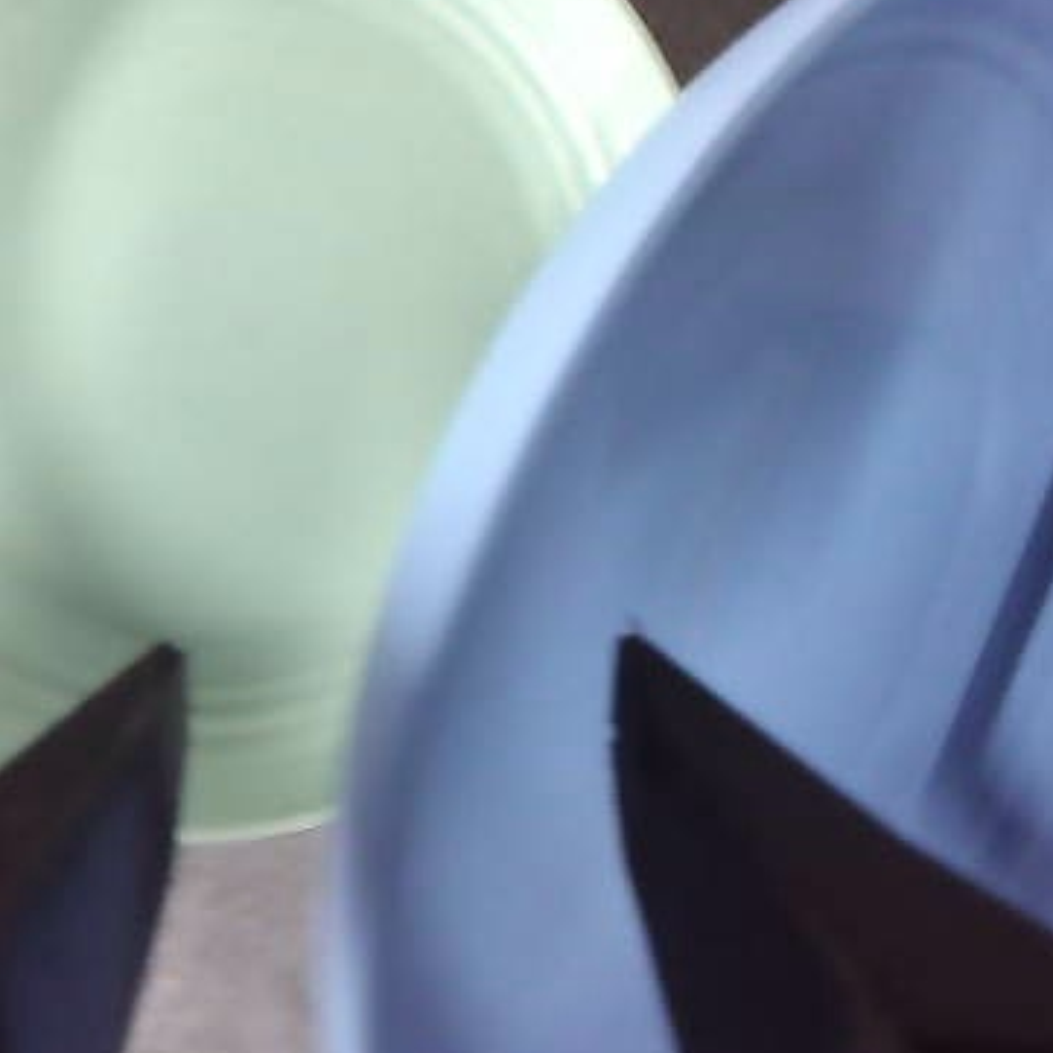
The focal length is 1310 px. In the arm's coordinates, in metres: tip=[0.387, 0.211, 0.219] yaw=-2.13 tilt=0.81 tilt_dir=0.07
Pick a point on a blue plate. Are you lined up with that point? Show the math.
Blue plate: pixel (888, 401)
Going straight down, the gripper lands at: (854, 705)
Offset right in the picture ≈ 0.030 m
Offset up in the picture ≈ 0.041 m
Picture right, in the arm's axes = (cos(yaw), sin(yaw)) = (cos(-2.13), sin(-2.13)) = (-0.531, -0.848)
Picture up, in the arm's axes = (-sin(yaw), cos(yaw)) = (0.848, -0.531)
Move = offset right × picture right + offset up × picture up = 0.030 × (-0.531, -0.848) + 0.041 × (0.848, -0.531) = (0.019, -0.047) m
Target = tip + move = (0.387, 0.211) + (0.019, -0.047) = (0.406, 0.164) m
Length of the move = √(0.019² + (-0.047)²) = 0.051 m
Lined up (within 0.02 m)? 0.051 ≥ 0.02, so no
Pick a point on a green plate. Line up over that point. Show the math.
Green plate: pixel (150, 185)
Going straight down, the gripper lands at: (854, 705)
Offset right in the picture ≈ -0.106 m
Offset up in the picture ≈ 0.100 m
Picture right, in the arm's axes = (cos(yaw), sin(yaw)) = (cos(-2.13), sin(-2.13)) = (-0.531, -0.848)
Picture up, in the arm's axes = (-sin(yaw), cos(yaw)) = (0.848, -0.531)
Move = offset right × picture right + offset up × picture up = -0.106 × (-0.531, -0.848) + 0.100 × (0.848, -0.531) = (0.141, 0.037) m
Target = tip + move = (0.387, 0.211) + (0.141, 0.037) = (0.528, 0.248) m
Length of the move = √(0.141² + 0.037²) = 0.146 m
Lined up before the move (within 0.02 m)? 0.146 ≥ 0.02, so no
